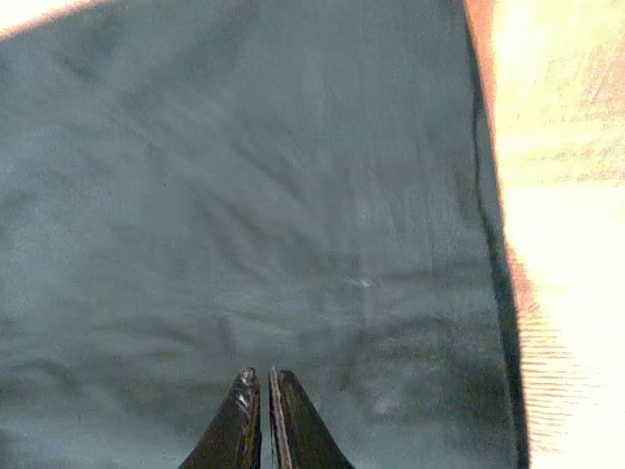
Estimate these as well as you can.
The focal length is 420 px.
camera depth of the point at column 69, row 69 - 26.0 cm
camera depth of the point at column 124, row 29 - 24.9 cm
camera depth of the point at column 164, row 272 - 22.1 cm
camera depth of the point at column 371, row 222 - 19.3 cm
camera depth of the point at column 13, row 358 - 24.6 cm
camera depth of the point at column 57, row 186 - 25.2 cm
